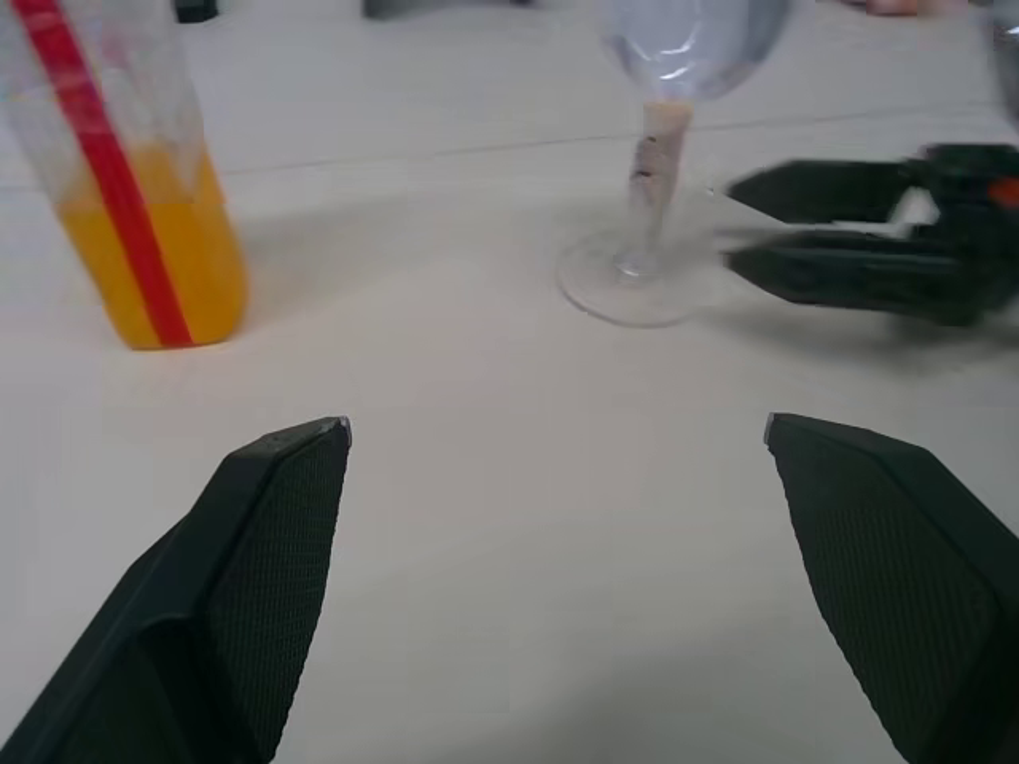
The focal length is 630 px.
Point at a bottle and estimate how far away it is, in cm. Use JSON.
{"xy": [104, 115], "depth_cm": 18.2}
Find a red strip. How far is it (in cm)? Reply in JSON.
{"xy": [51, 35], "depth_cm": 16.2}
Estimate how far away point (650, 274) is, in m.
0.286
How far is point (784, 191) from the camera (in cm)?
27.4
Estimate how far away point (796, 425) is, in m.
0.096
